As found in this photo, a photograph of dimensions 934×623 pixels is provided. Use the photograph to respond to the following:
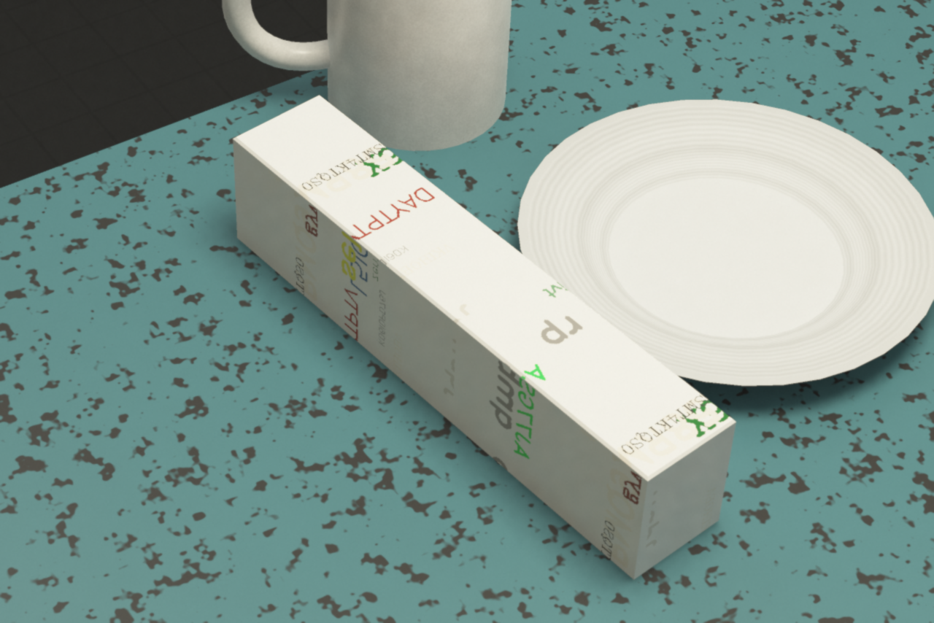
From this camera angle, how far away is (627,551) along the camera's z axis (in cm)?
66.1

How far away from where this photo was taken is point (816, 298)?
0.75 metres

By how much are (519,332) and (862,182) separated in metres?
0.17

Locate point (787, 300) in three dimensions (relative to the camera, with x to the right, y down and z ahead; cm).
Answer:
(10.6, -0.4, 74.9)

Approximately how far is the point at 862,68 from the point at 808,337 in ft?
0.52

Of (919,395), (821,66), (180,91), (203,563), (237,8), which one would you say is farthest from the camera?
(180,91)

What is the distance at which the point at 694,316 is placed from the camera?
0.74 m

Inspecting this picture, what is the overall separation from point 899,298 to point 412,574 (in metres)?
0.19

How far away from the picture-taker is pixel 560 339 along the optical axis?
2.209 feet

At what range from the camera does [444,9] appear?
76.1 centimetres

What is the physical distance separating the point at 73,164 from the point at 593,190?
7.17 inches

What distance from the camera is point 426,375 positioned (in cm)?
70.7

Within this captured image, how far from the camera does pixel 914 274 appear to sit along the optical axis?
0.75 m

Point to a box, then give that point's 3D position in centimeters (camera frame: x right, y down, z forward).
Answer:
(484, 335), at (0.5, 0.7, 67.3)

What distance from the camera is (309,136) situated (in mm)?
736

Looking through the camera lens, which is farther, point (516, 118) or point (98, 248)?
point (516, 118)

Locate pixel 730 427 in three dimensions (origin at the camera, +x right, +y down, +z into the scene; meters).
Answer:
(0.076, 0.033, 0.652)

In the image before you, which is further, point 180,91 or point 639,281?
point 180,91
